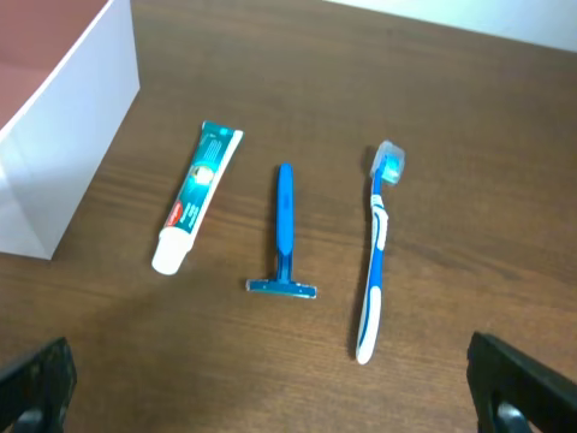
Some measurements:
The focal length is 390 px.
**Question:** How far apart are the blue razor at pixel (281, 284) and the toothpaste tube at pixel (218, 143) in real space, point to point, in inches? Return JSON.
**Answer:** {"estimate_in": 5.1}

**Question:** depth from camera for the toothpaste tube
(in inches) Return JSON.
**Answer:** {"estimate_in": 12.2}

